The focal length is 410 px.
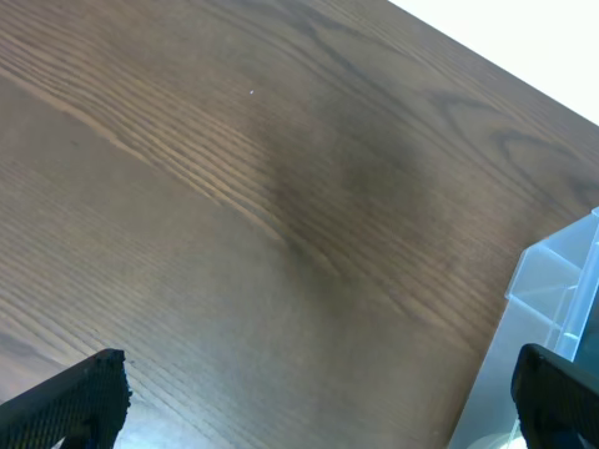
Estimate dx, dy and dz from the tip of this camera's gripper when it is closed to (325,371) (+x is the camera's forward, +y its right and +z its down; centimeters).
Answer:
(27.7, 2.2, 10.1)

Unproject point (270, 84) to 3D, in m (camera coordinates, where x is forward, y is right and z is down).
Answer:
(0.452, -0.032, -0.156)

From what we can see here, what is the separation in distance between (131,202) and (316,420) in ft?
0.869

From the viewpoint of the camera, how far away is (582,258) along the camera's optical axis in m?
0.305

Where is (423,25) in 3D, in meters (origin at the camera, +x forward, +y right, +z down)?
(0.513, 0.160, -0.256)

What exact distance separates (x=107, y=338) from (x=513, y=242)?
42.0 cm

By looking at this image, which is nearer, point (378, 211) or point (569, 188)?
point (378, 211)

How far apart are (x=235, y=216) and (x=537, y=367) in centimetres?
34.0

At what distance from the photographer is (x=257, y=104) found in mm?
443

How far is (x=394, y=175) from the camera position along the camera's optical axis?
1.453 ft

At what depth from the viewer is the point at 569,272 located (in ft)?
1.068

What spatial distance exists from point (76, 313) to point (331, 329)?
0.227 metres

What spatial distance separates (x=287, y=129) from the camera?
440 millimetres

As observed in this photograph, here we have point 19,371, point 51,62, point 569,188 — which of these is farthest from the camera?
point 569,188

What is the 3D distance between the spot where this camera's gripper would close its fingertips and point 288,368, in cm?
29.0

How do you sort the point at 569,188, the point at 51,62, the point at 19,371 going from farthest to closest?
the point at 569,188 > the point at 51,62 > the point at 19,371

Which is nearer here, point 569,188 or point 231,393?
point 231,393

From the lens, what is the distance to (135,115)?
0.418 meters

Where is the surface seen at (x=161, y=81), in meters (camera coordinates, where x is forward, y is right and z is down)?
(0.433, -0.146, -0.152)

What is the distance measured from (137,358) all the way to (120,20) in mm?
358

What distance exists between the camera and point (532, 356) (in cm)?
8.6

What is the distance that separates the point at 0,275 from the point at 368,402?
0.345 m

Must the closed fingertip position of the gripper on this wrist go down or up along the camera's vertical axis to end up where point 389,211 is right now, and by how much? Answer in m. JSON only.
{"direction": "up", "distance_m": 0.048}

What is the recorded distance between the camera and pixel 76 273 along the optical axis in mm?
366

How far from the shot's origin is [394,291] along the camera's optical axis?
0.405m

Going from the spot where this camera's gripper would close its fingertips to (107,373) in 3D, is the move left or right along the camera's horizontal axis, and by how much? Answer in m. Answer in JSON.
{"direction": "left", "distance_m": 0.043}

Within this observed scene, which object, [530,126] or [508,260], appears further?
[530,126]
